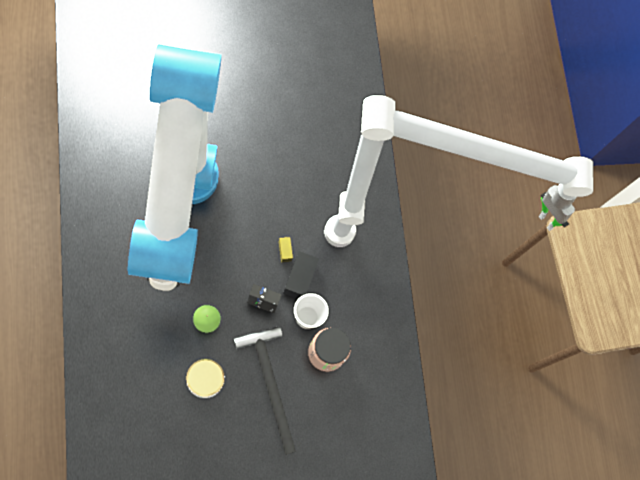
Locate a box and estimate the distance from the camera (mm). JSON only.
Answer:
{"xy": [264, 298], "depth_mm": 2075}

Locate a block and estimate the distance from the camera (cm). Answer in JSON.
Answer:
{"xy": [285, 249], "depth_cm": 217.4}

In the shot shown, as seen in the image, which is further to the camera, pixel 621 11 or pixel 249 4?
pixel 621 11

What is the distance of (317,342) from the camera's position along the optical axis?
204.9cm

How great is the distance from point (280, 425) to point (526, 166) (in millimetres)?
819

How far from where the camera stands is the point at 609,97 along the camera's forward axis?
3125mm

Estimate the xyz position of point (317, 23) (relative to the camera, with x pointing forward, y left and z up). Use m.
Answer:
(2.400, 0.007, 0.573)

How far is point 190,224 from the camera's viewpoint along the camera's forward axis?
7.197 feet

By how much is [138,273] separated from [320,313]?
1.878 ft

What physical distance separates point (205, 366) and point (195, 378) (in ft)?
0.12

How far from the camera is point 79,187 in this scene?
218.3 cm

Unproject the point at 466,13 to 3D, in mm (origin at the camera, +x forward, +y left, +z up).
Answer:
(3488, -564, 872)

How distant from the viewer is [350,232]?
220.6cm

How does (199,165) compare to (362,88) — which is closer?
(199,165)

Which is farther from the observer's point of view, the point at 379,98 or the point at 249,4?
the point at 249,4

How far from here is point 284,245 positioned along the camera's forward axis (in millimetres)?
2177

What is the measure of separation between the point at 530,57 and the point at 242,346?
6.336 feet

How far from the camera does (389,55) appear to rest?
3390 mm

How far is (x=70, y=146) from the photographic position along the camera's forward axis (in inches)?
87.01
